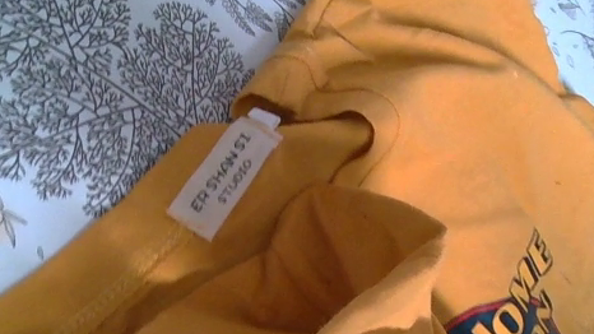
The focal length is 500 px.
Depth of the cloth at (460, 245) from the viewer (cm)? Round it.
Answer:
23 cm.
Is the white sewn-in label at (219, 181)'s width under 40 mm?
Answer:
Yes.
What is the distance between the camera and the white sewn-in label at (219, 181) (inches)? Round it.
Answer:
6 in.
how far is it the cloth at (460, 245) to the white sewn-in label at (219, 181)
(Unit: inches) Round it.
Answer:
5 in.
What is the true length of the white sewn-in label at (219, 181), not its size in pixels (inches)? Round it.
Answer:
2 in.
